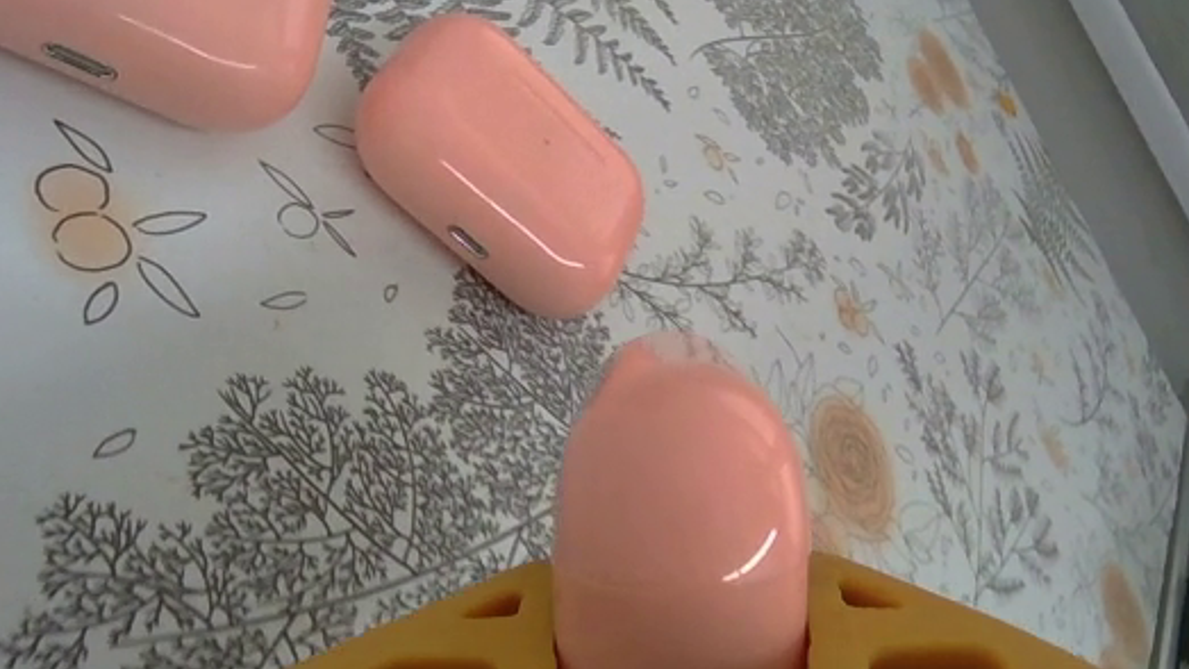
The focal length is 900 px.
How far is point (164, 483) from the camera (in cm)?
11.8
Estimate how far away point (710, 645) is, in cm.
6.5
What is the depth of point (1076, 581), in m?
0.324
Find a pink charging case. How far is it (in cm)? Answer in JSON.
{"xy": [680, 547], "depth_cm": 6.5}
